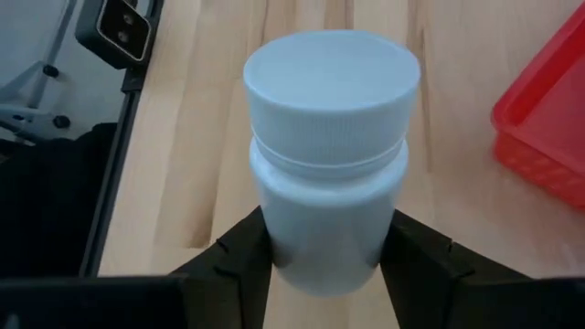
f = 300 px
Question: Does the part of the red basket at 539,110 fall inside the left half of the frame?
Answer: No.

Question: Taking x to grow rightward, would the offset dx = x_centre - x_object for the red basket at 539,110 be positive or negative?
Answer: Negative.

